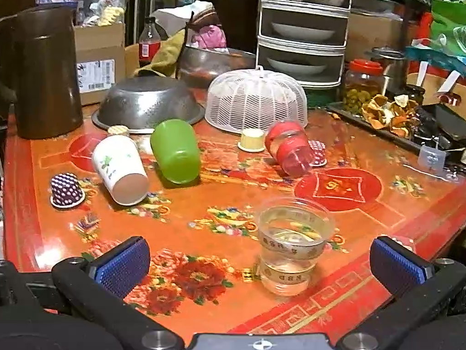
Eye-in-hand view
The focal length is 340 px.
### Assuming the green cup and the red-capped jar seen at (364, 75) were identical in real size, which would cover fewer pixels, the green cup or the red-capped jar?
the red-capped jar

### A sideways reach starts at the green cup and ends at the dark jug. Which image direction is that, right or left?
left

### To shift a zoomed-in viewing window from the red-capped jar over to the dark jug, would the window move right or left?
left

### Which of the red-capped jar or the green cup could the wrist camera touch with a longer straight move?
the red-capped jar

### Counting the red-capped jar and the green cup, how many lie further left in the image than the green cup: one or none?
none

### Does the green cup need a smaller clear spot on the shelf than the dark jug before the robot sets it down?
yes

